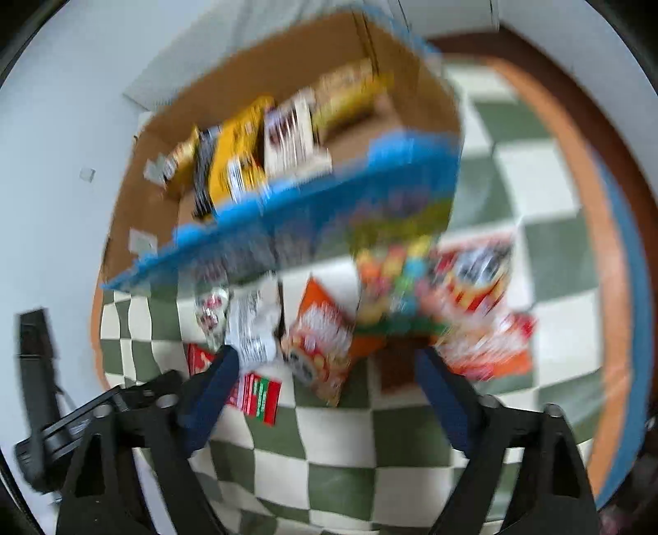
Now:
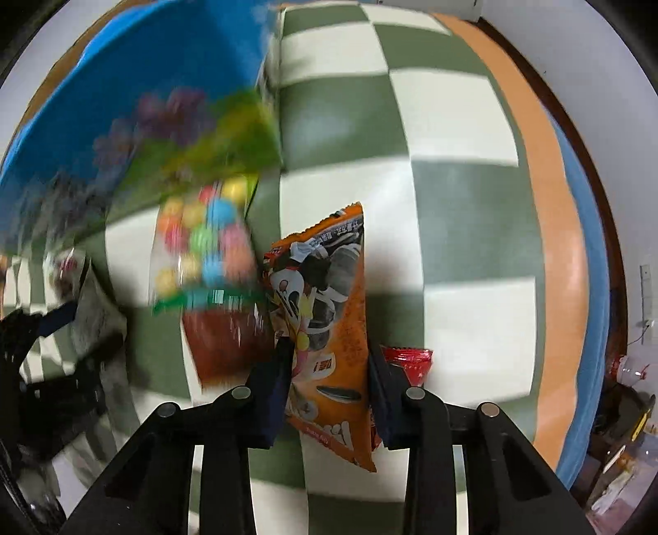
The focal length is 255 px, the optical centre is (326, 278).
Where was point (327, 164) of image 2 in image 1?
[470, 227]
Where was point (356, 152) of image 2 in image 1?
[486, 217]
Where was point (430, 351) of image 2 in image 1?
[537, 345]
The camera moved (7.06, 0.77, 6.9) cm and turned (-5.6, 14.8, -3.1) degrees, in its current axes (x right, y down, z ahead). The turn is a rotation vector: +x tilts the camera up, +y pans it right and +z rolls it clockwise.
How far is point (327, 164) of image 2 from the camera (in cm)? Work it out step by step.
Match in image 1: (470, 227)
Lens distortion: too large to triangulate
Depth ~ 13.2 cm
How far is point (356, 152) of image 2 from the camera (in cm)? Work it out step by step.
Match in image 1: (486, 217)
Lens distortion: too large to triangulate
Depth ~ 13.0 cm
